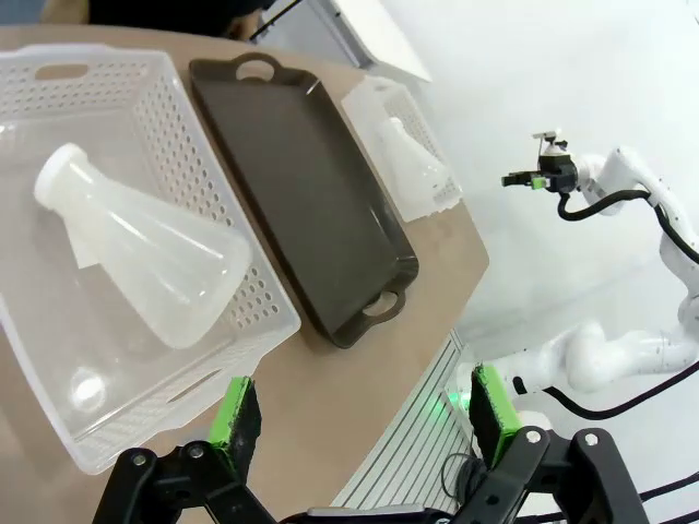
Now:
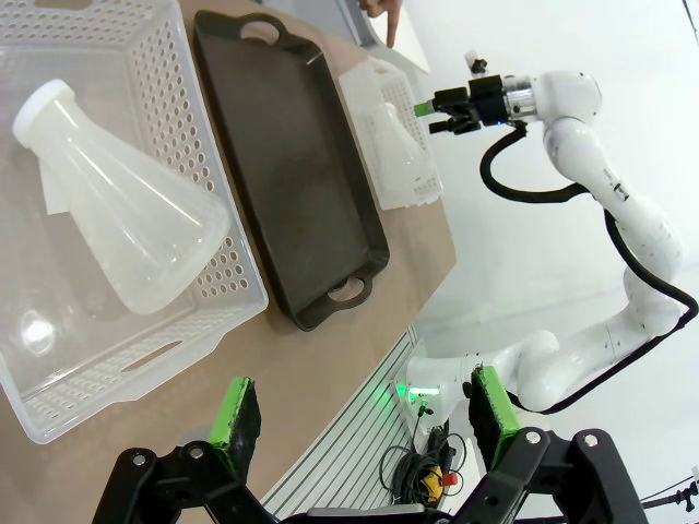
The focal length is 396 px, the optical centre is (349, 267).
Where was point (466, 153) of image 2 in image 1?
[483, 154]
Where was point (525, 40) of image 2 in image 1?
[517, 31]
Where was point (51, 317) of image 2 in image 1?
[96, 362]
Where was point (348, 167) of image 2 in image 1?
[364, 185]
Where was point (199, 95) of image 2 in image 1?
[204, 140]
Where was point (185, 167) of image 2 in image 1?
[203, 208]
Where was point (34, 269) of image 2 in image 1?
[73, 320]
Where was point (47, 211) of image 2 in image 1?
[78, 265]
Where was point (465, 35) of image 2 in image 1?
[458, 37]
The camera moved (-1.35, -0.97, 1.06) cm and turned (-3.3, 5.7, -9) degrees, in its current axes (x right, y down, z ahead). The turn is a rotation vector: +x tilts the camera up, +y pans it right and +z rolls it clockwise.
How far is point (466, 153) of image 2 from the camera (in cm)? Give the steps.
Match in image 1: (483, 154)
Lens distortion: too large to triangulate
Estimated depth ≈ 153.1 cm
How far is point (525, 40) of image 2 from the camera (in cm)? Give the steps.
Match in image 1: (517, 31)
Lens distortion: too large to triangulate
Estimated depth ≈ 126.4 cm
